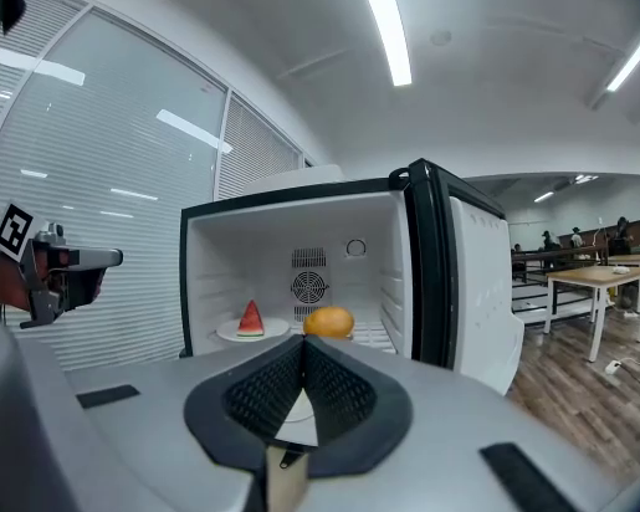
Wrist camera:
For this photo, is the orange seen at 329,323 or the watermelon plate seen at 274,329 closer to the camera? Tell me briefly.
That would be the orange.
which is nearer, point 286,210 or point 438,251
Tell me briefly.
Point 438,251 is closest.
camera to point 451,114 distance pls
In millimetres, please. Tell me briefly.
Somewhere near 2070 mm.
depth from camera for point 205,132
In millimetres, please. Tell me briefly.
Somewhere near 878 mm.
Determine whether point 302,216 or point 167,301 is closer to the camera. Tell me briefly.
The closer one is point 302,216.
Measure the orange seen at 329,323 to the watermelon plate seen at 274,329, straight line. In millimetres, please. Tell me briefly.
Around 158 mm.
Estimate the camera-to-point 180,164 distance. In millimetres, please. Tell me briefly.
That's 760 mm.
